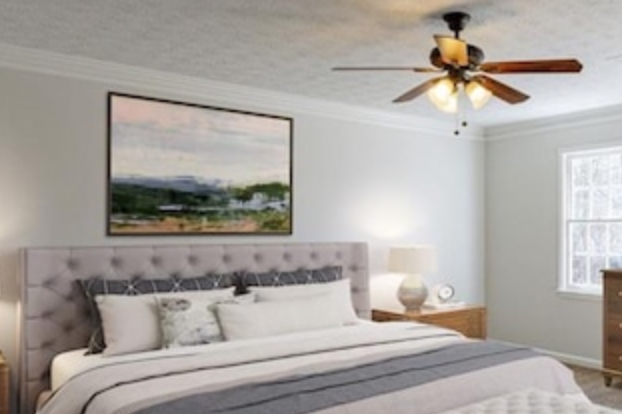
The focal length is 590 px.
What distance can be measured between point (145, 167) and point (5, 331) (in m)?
1.42

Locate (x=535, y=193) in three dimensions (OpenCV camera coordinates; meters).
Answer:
(2.42, -0.16, 6.07)

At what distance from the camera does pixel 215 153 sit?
16.7 ft

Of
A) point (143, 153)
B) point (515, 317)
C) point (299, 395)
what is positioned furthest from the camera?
point (515, 317)

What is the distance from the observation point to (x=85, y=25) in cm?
387

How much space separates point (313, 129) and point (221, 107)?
2.80ft

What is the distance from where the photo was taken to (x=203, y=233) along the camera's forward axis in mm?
4991

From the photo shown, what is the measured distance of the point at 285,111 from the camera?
5411mm

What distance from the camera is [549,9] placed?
10.1ft

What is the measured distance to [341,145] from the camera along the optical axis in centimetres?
569

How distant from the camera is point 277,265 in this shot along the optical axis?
5.15 meters

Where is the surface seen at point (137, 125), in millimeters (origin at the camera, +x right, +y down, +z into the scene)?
(-1230, -597, 4814)

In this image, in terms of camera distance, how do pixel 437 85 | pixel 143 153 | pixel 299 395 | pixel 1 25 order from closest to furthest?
pixel 299 395 < pixel 437 85 < pixel 1 25 < pixel 143 153

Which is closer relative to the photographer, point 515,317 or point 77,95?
point 77,95

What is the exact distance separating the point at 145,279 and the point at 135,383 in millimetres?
1549

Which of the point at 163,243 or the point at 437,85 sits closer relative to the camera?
the point at 437,85

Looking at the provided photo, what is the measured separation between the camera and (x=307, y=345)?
3.78 metres

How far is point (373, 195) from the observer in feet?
19.2

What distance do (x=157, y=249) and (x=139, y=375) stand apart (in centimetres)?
162

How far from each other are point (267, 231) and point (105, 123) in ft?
4.76

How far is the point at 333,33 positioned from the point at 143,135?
6.04 feet

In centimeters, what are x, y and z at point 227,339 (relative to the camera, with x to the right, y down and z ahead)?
(-51, 86, 401)
